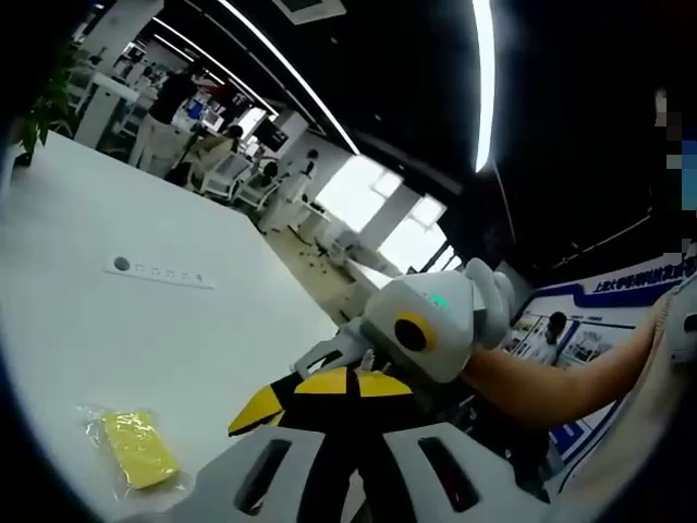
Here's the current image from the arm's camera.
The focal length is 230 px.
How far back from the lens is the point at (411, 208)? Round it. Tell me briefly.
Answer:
Approximately 17 ft.
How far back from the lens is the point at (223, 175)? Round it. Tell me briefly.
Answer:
Approximately 7 ft.
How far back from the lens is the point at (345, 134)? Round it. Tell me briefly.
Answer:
Approximately 16 ft.
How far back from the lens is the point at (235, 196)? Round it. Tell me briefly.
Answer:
Approximately 9 ft.
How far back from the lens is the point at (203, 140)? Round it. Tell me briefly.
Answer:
Approximately 7 ft.
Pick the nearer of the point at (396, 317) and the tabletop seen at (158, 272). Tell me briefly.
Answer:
Going with the point at (396, 317).
